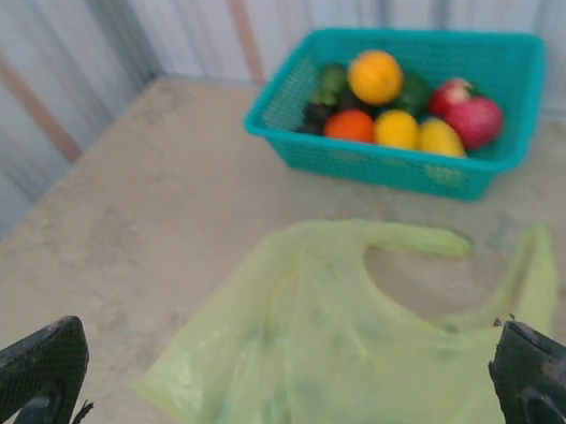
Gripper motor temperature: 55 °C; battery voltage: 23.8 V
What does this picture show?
It shows a light green plastic bag lying in front of a teal basket filled with colorful fruits and vegetables.
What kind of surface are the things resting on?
They are on a flat beige surface with a mottled look.
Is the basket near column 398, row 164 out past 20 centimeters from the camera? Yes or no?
yes
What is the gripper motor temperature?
55 °C
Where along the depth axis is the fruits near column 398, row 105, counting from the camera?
60.8 centimeters
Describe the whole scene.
A thin, pale green plastic bag lies flat on a beige surface, with a teal basket of colorful produce behind it. The basket holds round and oval items in orange, yellow, red and dark green. Dark gripper fingers show at the lower left and right edges, and a pale striped backdrop runs along the top and left.
